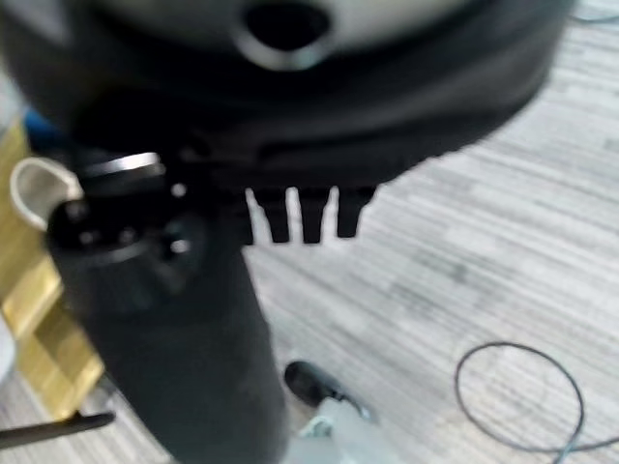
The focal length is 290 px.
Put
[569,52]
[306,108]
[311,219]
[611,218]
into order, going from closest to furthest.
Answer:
[306,108] → [311,219] → [611,218] → [569,52]

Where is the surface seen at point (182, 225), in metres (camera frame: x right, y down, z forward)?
(-0.026, -0.003, 0.061)

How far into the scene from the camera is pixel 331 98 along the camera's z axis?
48mm

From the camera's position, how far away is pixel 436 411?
0.480 metres

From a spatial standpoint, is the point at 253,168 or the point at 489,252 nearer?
the point at 253,168

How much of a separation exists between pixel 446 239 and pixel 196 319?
22.77 inches

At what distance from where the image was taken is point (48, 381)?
0.568 m

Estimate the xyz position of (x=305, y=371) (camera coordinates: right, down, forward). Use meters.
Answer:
(-0.006, 0.240, 0.533)

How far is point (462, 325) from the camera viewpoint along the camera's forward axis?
51.1 centimetres

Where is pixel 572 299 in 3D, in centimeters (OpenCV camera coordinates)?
(43.5, 9.8, 48.0)

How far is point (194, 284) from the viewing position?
0.063 m

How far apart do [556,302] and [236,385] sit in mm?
600

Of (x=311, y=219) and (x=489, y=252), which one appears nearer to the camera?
(x=311, y=219)

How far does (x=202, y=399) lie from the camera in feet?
0.236

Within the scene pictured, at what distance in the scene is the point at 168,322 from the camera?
0.062m

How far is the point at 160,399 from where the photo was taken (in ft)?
0.233

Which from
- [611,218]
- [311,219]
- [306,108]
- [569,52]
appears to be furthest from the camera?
[569,52]

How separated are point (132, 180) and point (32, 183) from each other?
549mm

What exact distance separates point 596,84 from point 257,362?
84.5 centimetres

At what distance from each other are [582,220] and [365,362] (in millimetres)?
459

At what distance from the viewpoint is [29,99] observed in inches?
1.85

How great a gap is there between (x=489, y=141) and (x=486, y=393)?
47.9cm

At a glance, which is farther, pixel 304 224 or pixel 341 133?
pixel 304 224
